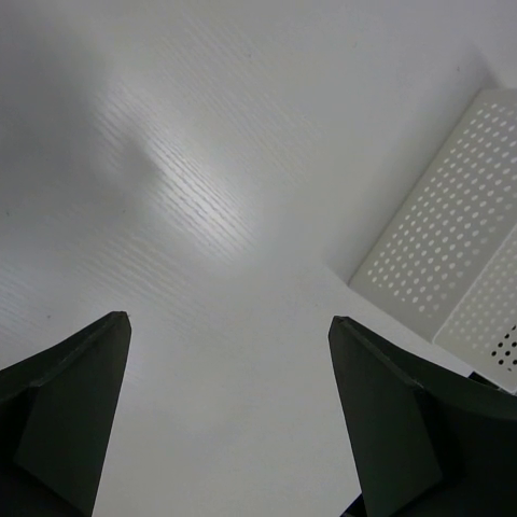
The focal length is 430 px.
Q: Report fingertip-to-perforated white bin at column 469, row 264 range.
A: ~0.215 m
